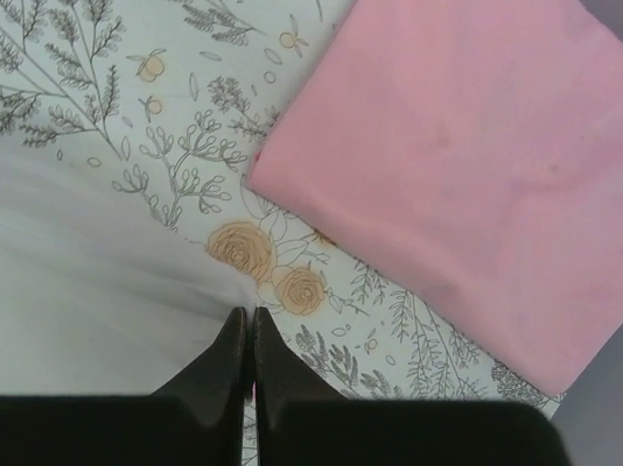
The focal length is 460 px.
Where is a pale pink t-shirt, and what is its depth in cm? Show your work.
Location: (453, 142)
Opposite edges: (403, 285), (590, 15)
Size in pixels = √((590 − 403)² + (285 − 15)²) = 328 px
Physical size ≈ 19.9 cm
Depth = focal length × physical size ÷ size in pixels = 460 × 19.9 ÷ 328 = 27.9 cm
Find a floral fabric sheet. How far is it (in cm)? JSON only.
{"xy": [141, 84], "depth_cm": 23.1}
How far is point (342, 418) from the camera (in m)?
0.03
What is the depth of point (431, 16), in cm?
24.6
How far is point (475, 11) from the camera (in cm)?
25.2
